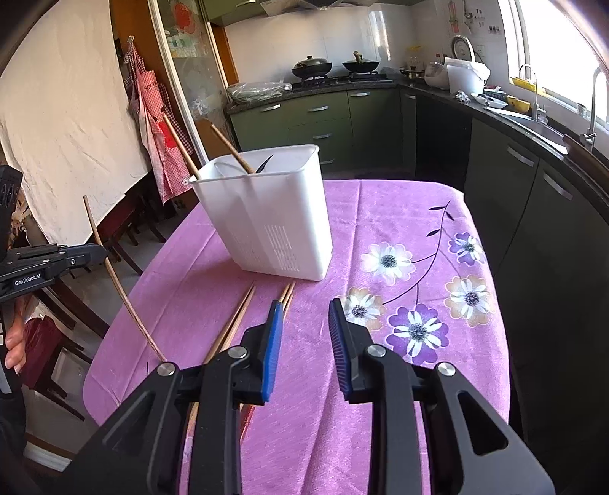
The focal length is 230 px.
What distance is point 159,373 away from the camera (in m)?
0.061

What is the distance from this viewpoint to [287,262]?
287mm

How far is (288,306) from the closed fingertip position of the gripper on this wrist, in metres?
0.156

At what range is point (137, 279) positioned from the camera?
1.533m

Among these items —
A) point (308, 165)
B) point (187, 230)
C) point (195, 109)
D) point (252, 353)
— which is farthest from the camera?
point (195, 109)

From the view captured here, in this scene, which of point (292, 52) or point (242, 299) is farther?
point (292, 52)

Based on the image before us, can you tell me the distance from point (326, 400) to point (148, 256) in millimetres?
2057

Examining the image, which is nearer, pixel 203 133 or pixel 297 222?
pixel 297 222

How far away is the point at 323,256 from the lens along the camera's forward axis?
0.902 feet

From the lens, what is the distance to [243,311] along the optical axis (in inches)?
11.37

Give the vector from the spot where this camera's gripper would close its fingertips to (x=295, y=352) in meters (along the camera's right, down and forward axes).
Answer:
(-0.008, 0.073, 0.109)

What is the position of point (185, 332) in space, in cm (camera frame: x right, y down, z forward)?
(-16.1, 11.1, 28.1)

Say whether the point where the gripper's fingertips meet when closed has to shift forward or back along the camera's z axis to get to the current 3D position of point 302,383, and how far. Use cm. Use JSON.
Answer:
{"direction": "forward", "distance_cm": 8.2}

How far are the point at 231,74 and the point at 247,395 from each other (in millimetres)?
2280

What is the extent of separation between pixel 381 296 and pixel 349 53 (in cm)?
221.2

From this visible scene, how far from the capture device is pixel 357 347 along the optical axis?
0.278ft

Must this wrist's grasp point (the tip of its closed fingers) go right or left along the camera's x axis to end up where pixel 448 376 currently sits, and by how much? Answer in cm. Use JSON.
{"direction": "right", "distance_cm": 4.9}

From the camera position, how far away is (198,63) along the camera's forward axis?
104.8 cm

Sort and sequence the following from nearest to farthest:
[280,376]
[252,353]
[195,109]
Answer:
[252,353]
[280,376]
[195,109]

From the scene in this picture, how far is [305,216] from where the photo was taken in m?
0.223

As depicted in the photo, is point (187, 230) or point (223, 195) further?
point (187, 230)

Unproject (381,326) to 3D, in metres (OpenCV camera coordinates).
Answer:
(0.086, 0.082, 0.239)

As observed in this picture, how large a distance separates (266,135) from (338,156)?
59.2cm

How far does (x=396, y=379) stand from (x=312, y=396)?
0.563ft

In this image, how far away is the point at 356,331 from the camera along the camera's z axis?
96 mm

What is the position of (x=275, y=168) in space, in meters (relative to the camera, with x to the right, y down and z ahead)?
(-0.030, -0.091, 0.246)

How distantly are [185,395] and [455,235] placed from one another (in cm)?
37.0
